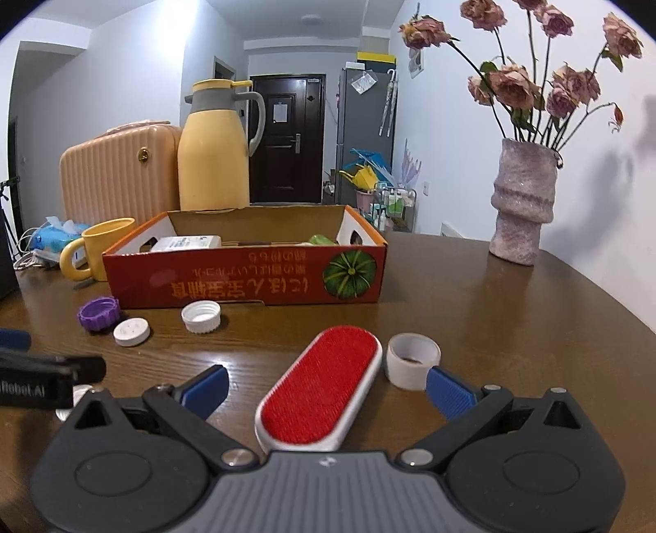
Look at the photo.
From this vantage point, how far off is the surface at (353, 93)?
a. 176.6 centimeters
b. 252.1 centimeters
b. 252.1 centimeters
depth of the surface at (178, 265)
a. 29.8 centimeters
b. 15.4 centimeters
a. 29.8 centimeters
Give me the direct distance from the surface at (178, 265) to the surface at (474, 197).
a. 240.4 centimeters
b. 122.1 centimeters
b. 122.1 centimeters
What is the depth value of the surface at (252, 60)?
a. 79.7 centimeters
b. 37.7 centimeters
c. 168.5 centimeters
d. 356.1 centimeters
d. 356.1 centimeters
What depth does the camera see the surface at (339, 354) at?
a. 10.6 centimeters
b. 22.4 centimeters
b. 22.4 centimeters
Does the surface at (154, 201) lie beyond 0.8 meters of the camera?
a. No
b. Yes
a. No
